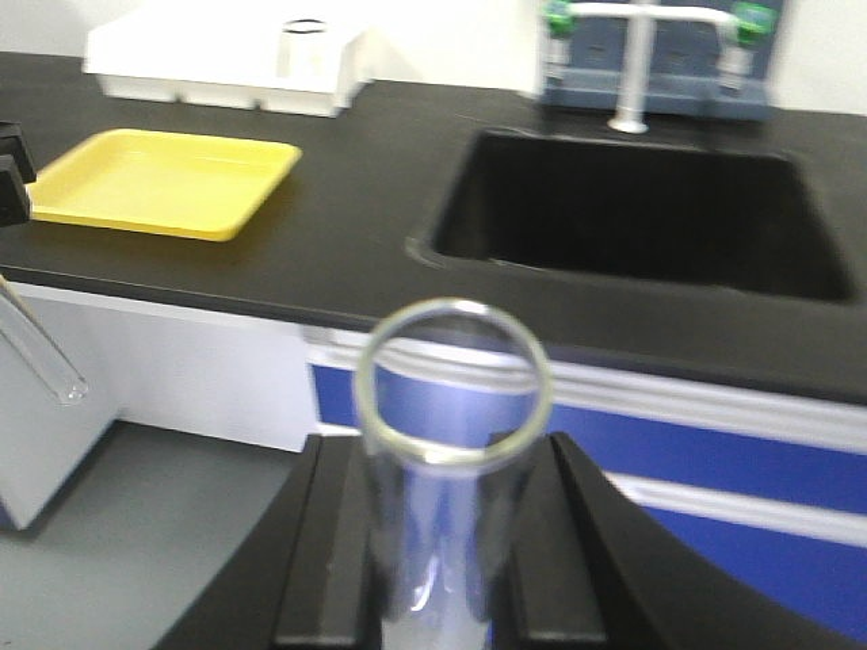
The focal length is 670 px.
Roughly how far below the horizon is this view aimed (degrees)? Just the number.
39
